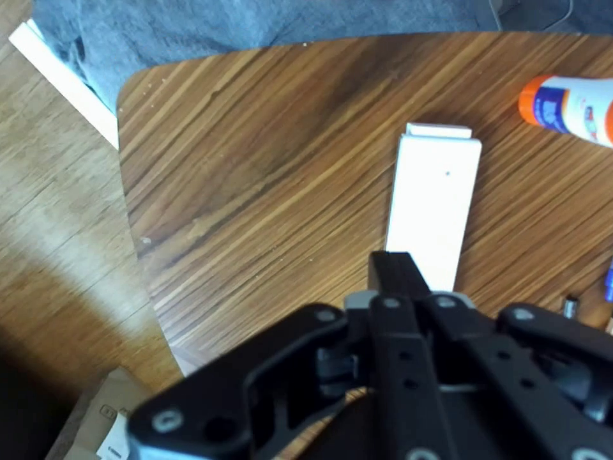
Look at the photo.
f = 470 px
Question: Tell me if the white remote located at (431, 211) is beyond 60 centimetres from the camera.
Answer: No.

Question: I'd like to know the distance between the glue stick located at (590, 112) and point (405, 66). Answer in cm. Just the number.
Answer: 9.5

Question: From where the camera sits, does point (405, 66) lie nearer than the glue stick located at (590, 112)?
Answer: No.

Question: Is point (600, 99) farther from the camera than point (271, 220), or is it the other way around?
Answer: point (271, 220)

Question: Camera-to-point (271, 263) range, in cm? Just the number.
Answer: 29.3

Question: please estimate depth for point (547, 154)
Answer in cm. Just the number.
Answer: 27.0

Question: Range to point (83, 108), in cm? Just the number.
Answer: 80.3

